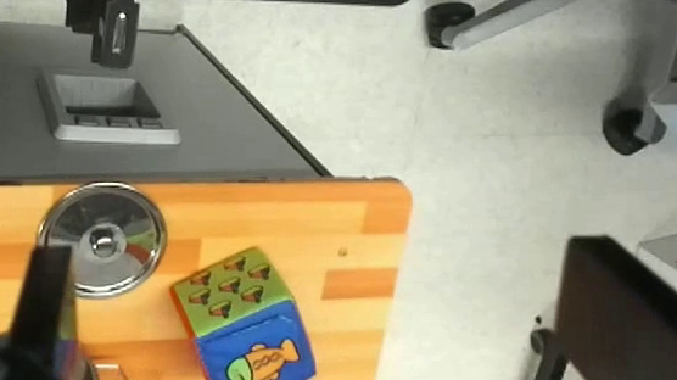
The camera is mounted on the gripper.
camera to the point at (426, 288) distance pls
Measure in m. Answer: 1.511 meters.
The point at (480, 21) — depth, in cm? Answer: 130.4 centimeters.
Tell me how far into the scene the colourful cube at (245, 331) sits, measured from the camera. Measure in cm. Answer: 62.7 centimeters.
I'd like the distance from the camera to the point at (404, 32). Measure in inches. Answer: 52.4 inches.
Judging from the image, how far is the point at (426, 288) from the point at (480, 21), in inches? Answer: 17.7 inches.
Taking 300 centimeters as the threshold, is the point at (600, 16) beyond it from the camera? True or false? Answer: False.
